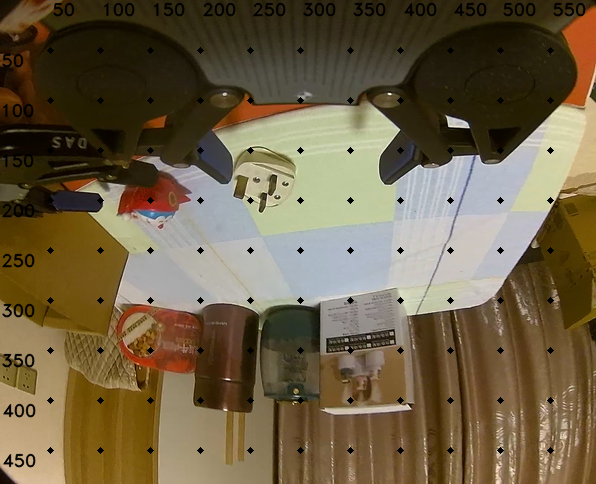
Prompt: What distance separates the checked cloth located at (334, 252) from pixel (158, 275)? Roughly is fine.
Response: 0.28 meters.

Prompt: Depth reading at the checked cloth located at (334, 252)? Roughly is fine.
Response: 0.34 meters.

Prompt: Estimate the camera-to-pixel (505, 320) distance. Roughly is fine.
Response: 1.11 meters.

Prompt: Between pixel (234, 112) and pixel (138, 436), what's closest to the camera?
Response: Pixel (234, 112).

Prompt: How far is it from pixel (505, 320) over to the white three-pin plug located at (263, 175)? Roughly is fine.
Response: 1.45 meters.

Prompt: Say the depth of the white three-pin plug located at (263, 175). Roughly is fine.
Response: 0.21 meters.

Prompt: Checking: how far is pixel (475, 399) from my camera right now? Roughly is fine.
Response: 0.97 meters.

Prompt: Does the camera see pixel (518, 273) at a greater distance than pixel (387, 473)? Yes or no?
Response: Yes.

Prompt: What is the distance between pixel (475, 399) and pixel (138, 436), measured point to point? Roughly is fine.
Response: 1.33 meters.

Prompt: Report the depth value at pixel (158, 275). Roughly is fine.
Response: 0.40 meters.

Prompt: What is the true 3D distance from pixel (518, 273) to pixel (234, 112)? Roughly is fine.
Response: 1.62 meters.

